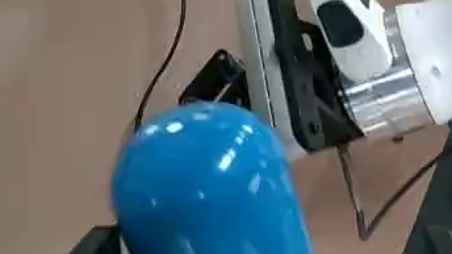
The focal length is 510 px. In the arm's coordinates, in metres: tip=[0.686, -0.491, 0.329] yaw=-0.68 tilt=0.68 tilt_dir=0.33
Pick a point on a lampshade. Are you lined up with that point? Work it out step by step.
Lampshade: pixel (214, 220)
Going straight down, the gripper lands at: (276, 234)
Gap right in the image ~ -0.026 m
Gap up in the image ~ -0.001 m
Image right, in the arm's axes = (cos(yaw), sin(yaw)) = (cos(-0.68), sin(-0.68)) = (0.778, -0.629)
Image up, in the arm's axes = (-sin(yaw), cos(yaw)) = (0.629, 0.778)
Move = gap right * image right + gap up * image up = -0.026 * (0.778, -0.629) + (-0.001) * (0.629, 0.778) = (-0.021, 0.016) m
Target = tip + move = (0.686, -0.491) + (-0.021, 0.016) = (0.665, -0.475) m
Length of the move = sqrt((-0.021)**2 + 0.016**2) = 0.026 m
Lined up (within 0.02 m)? 0.026 >= 0.02, so no
